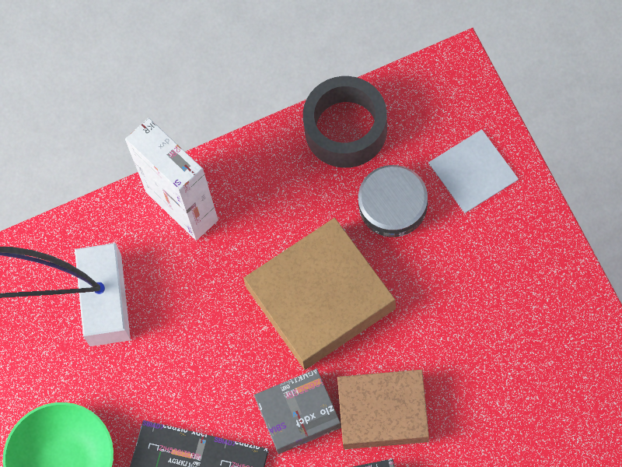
Straight-line distance, the box at pixel [382, 409] to the roll of tape at pixel [341, 94] (metres)? Answer: 0.41 metres
Am I right that the can at pixel [393, 201] is wider than 0.044 metres? Answer: yes
width of the box at pixel [382, 409] (metres)? Answer: 0.10 metres
From the camera, how far is the box at pixel [382, 409] (metres)? Answer: 2.01 metres
would the roll of tape at pixel [341, 94] be more than 0.07 metres across Answer: yes
